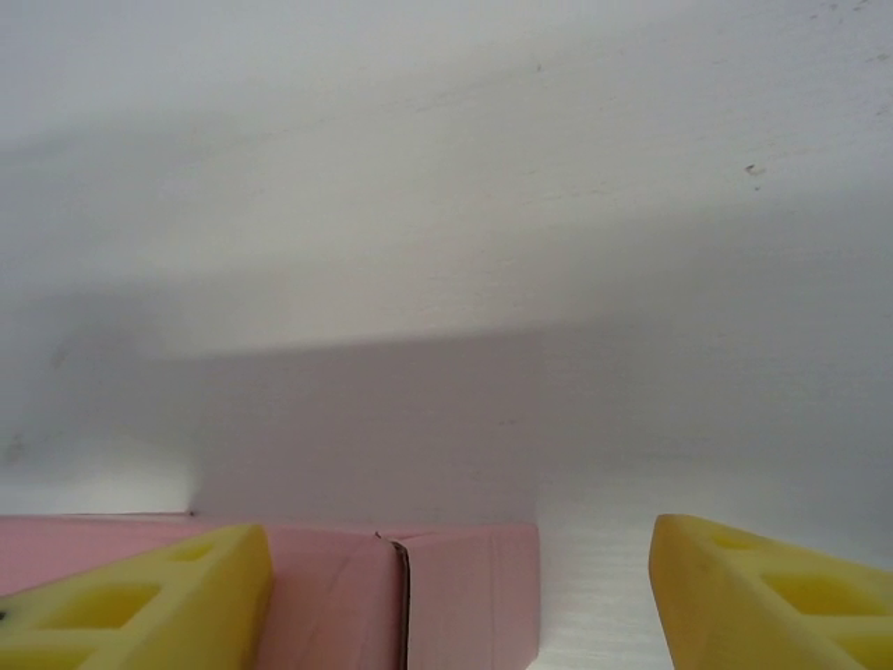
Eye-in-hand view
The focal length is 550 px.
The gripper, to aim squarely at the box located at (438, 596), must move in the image down.
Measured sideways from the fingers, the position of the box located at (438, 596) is 0.3 cm left.
